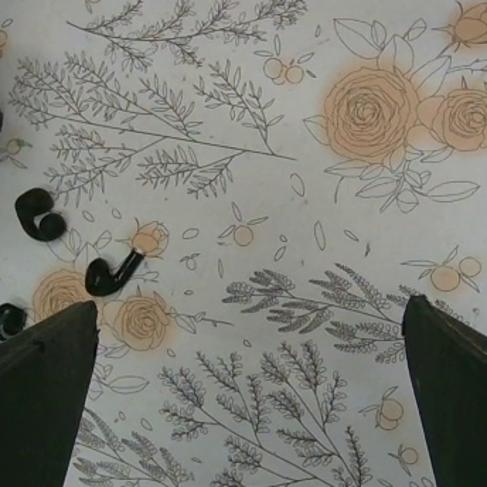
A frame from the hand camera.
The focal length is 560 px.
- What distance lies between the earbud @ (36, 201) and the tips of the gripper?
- Approximately 167 mm.
